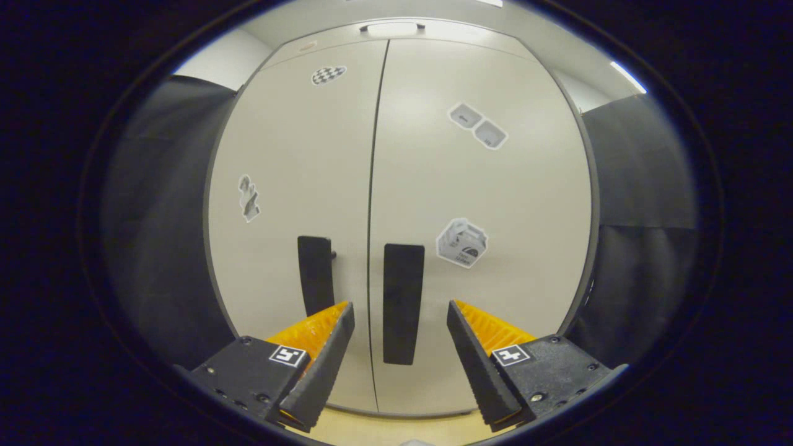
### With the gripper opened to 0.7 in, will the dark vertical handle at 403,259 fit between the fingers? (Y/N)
N

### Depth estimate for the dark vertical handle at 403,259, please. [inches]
5.8 in

